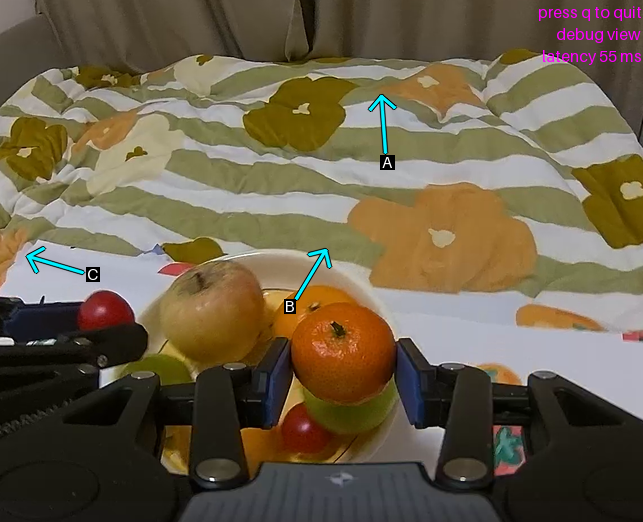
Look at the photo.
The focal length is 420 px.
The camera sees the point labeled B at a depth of 0.61 m.
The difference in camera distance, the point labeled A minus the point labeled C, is 0.38 m.
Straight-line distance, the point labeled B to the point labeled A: 0.39 m.
